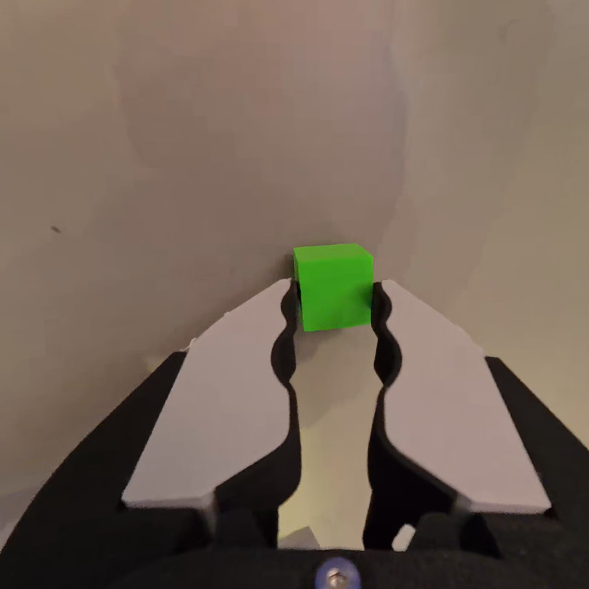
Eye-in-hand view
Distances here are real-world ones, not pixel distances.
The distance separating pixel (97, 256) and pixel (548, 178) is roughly 190 mm.
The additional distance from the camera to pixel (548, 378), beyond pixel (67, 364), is 34 mm.
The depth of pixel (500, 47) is 149 mm.
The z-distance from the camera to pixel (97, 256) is 151 mm.
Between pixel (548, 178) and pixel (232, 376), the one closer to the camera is pixel (232, 376).
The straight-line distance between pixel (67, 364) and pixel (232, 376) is 104 mm.
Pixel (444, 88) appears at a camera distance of 150 mm.
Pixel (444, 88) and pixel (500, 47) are 27 mm apart.
